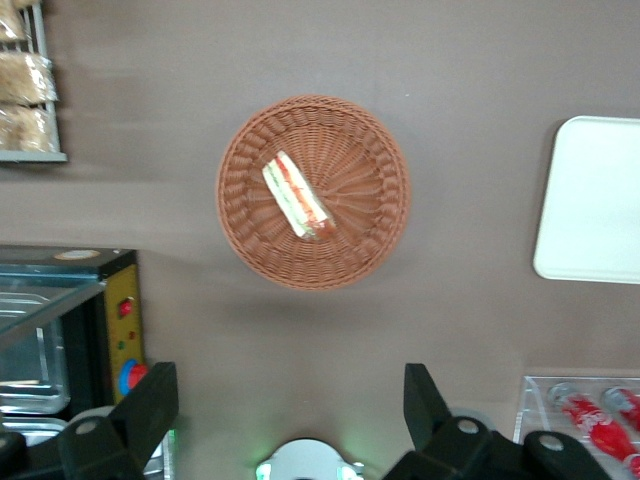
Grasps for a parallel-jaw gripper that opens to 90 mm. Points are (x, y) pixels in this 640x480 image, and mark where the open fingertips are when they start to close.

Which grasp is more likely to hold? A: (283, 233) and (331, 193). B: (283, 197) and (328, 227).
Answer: A

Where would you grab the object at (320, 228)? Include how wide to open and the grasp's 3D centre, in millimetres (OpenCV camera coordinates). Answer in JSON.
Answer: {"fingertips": [[282, 231], [328, 190]], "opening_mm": 86, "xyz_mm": [-24, -47, 544]}

